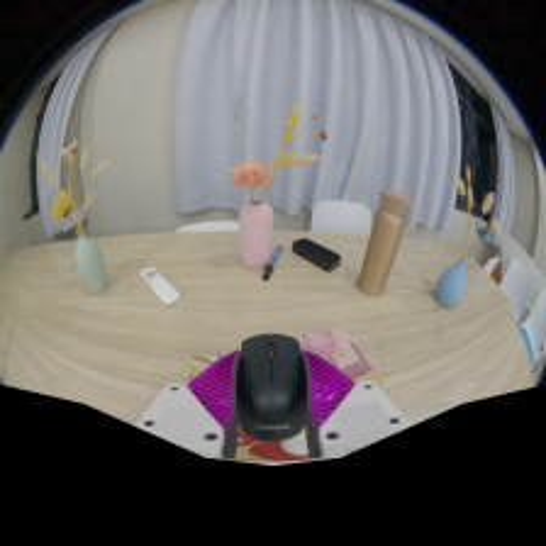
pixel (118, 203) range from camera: 89.8 cm.
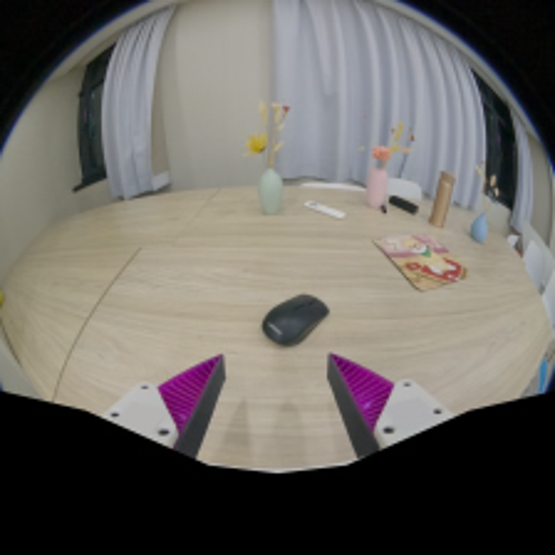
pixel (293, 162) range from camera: 111.5 cm.
